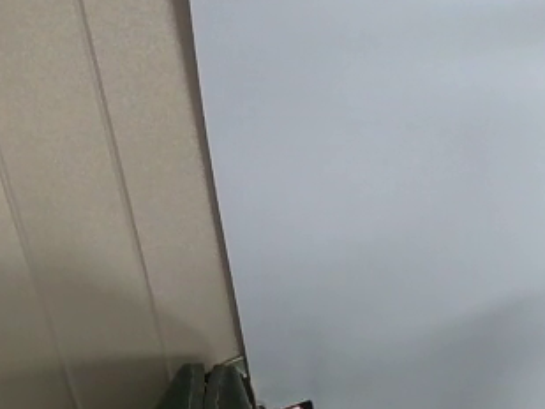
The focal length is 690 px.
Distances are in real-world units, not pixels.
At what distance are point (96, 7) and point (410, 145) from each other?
76 millimetres

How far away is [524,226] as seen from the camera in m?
0.185

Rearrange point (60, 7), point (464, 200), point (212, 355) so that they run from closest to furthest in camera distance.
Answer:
point (60, 7)
point (212, 355)
point (464, 200)

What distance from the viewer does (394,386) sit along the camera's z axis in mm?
174

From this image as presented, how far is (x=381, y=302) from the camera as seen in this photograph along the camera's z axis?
166 mm

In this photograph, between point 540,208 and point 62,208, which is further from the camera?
point 540,208

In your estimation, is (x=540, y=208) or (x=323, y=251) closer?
(x=323, y=251)

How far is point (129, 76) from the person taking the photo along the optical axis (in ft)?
0.419

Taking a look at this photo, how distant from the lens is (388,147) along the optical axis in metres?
0.159

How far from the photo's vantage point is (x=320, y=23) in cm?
14.5

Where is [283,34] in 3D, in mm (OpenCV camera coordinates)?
(2, -33, 141)

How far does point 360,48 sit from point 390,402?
0.087m

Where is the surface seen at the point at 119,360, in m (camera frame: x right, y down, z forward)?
(-0.031, 0.032, 0.136)

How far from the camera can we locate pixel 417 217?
167 millimetres

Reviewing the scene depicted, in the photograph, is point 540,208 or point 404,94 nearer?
point 404,94

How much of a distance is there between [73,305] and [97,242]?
0.043 feet

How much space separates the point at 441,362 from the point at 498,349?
2.0cm

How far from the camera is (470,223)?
0.576 ft

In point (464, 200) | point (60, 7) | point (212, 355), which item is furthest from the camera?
point (464, 200)

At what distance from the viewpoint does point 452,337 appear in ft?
0.592

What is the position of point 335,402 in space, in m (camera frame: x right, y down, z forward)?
(0.016, 0.048, 0.165)
